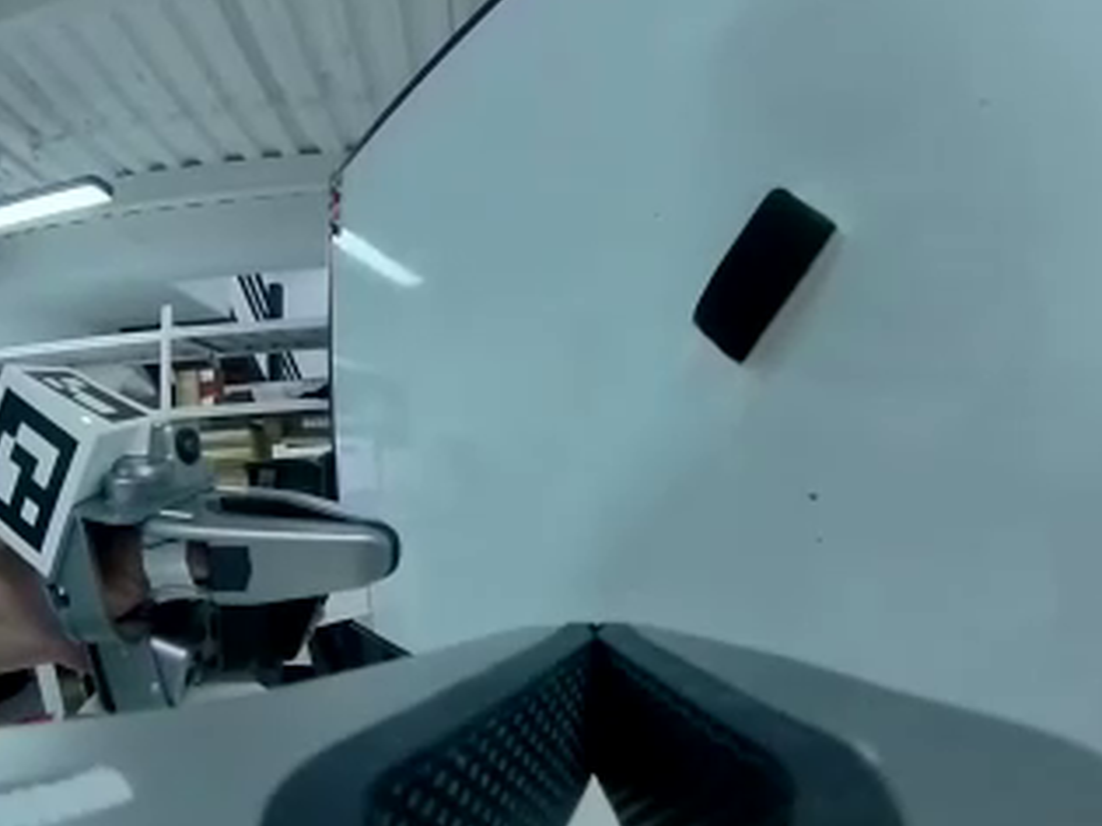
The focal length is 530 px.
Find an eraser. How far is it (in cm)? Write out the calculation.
Position in the image: (764, 271)
Edges: (714, 344), (807, 204)
Apparent size = √((807 - 714)² + (344 - 204)²) = 168 px
True size ≈ 11.6 cm
Depth = focal length · true size / apparent size = 530 · 11.6 / 168 = 36.6 cm
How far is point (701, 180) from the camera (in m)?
0.40
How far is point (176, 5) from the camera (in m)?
1.66
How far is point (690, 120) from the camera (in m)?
0.40
